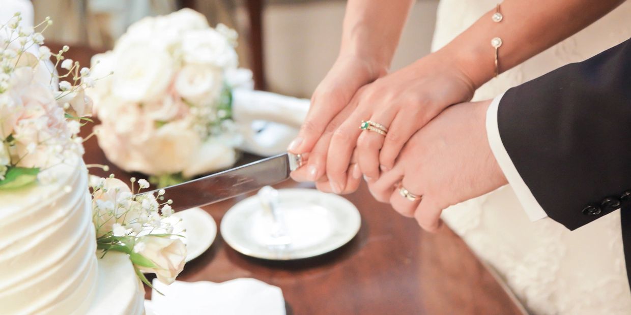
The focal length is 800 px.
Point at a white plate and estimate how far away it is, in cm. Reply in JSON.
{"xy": [301, 223], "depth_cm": 99.3}
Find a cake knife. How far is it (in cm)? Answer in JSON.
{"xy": [231, 181], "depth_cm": 84.1}
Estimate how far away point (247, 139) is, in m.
1.192
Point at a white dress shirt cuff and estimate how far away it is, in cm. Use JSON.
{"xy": [509, 165], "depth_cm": 76.4}
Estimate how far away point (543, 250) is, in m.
0.914
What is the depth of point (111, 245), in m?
0.655
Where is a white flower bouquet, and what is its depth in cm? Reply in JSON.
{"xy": [169, 97], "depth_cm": 109.4}
